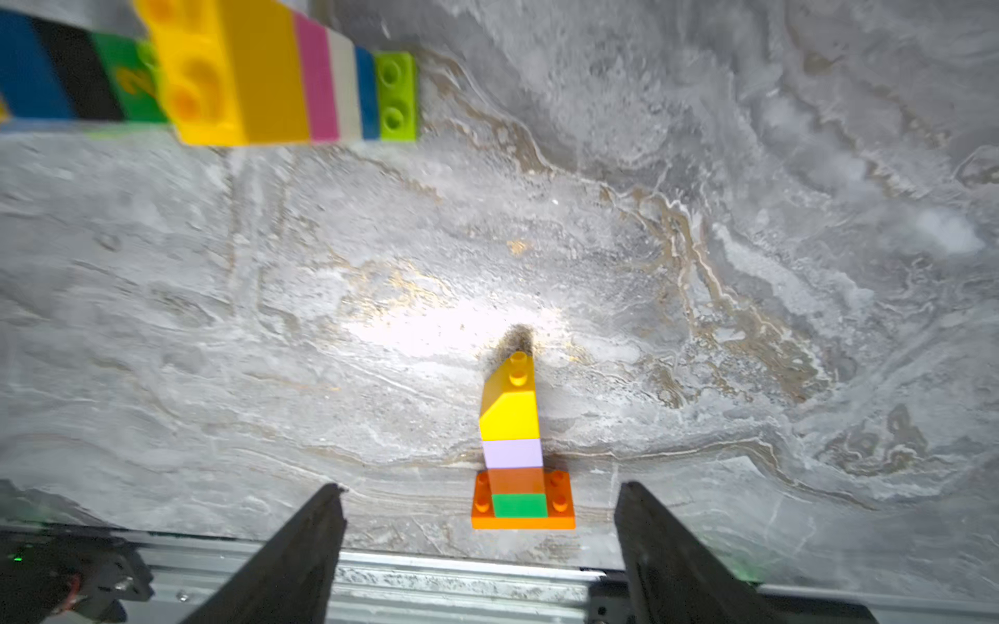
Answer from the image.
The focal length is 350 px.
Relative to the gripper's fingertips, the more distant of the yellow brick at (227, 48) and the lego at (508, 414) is the yellow brick.
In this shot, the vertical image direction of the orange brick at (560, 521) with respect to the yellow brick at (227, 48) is down.
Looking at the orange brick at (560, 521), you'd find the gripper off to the left in this shot.
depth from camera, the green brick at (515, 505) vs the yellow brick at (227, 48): farther
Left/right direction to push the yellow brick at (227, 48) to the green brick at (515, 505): right.
